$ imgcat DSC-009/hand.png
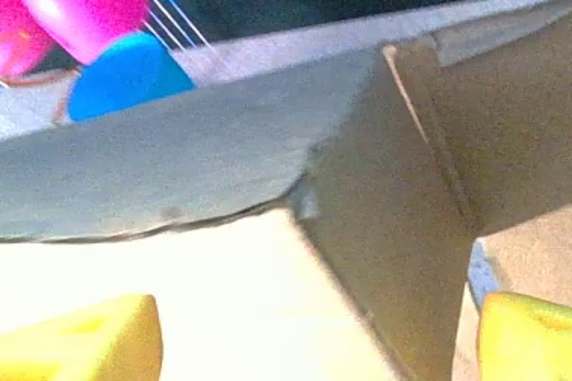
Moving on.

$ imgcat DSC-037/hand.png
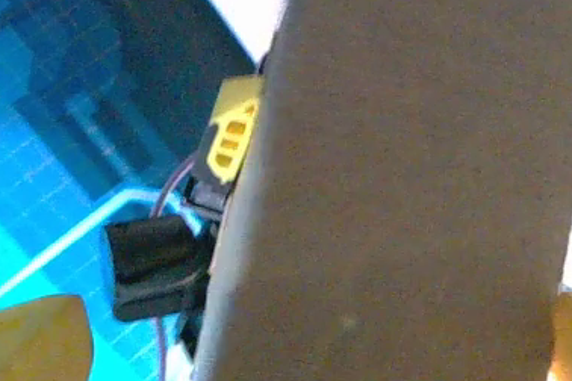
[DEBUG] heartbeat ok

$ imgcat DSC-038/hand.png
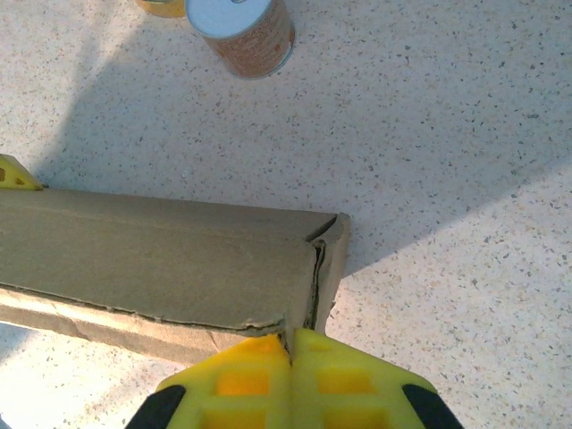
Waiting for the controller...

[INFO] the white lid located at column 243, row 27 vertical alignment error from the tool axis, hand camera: 8cm up
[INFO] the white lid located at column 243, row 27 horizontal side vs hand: left
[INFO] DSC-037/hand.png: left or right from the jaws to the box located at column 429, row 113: right
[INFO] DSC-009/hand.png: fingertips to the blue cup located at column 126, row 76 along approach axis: 32cm
